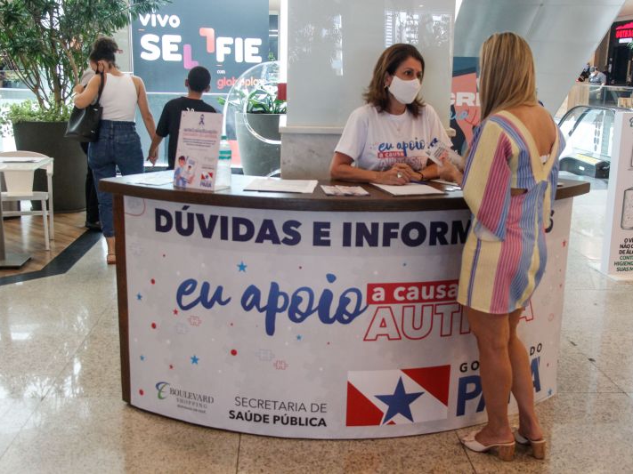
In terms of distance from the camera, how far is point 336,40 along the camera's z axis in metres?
3.66

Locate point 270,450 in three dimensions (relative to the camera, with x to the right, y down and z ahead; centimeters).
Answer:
(-18, 83, 262)

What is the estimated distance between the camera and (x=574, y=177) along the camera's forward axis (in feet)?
34.4

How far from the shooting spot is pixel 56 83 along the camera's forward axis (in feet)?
23.3

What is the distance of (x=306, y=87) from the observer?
3712mm

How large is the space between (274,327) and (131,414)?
2.60 ft

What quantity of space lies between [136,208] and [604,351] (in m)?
2.63

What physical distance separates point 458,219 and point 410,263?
0.86 ft

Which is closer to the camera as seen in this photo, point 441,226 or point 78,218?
point 441,226

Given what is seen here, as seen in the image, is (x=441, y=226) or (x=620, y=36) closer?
(x=441, y=226)

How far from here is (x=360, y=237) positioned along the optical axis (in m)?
2.55

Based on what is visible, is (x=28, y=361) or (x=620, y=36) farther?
(x=620, y=36)

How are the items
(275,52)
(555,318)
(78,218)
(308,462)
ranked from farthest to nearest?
1. (275,52)
2. (78,218)
3. (555,318)
4. (308,462)

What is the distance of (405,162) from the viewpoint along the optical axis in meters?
3.26

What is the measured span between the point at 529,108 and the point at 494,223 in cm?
43

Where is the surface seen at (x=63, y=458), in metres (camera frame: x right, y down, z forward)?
(-0.95, 0.83, 2.54)

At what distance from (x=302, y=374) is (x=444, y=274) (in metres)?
0.69

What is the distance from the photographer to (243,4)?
10.4 metres

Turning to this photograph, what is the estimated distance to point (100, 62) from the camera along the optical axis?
4921mm

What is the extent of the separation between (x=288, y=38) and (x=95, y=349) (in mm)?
1975

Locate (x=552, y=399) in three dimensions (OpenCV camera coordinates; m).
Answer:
(1.10, 0.76, 3.10)

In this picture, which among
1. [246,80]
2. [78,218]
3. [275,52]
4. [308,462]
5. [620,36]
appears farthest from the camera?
[620,36]

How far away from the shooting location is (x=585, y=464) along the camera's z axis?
8.36 ft
